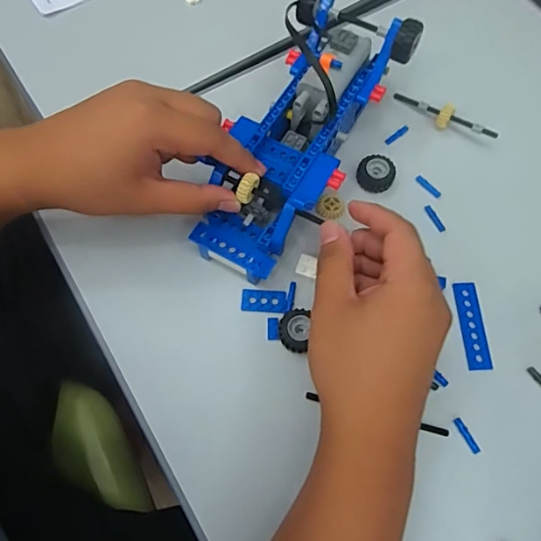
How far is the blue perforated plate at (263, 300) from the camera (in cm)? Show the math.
Edges: (240, 302), (292, 305)
Actual size ≈ 3.8 cm
Size in the image = √((292 - 240)² + (305 - 302)²) = 52 px
Focal length ≈ 490 px
Depth = focal length · actual size / size in the image = 490 · 3.8 / 52 = 35.8 cm
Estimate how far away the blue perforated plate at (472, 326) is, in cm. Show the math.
Edges: (462, 282), (481, 371)
Actual size ≈ 6.4 cm
Size in the image = √((481 - 462)² + (371 - 282)²) = 91 px
Depth = focal length · actual size / size in the image = 490 · 6.4 / 91 = 34.5 cm
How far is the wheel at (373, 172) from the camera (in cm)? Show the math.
Edges: (355, 174), (396, 174)
Actual size ≈ 3.2 cm
Size in the image = 396 - 355 = 41 px
Depth = focal length · actual size / size in the image = 490 · 3.2 / 41 = 38.2 cm
